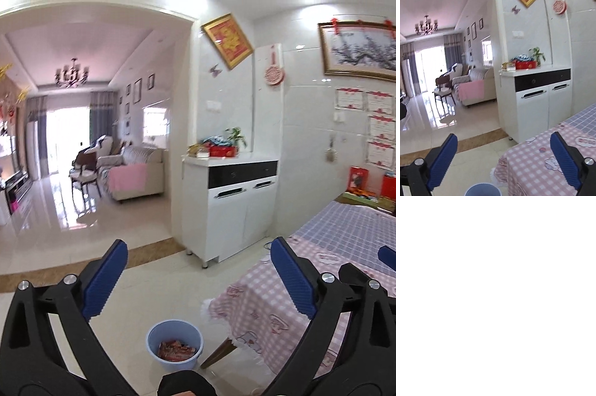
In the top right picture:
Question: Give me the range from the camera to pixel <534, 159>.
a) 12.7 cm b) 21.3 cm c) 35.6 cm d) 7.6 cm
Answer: c

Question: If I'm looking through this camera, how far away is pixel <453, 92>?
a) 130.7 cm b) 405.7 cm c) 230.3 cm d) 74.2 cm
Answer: b

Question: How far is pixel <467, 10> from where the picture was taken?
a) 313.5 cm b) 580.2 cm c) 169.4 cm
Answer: a

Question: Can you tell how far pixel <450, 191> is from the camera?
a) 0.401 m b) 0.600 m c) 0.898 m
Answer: c

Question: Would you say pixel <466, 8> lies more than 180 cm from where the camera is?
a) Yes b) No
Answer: a

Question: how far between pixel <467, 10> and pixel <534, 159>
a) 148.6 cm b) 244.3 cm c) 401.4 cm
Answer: c

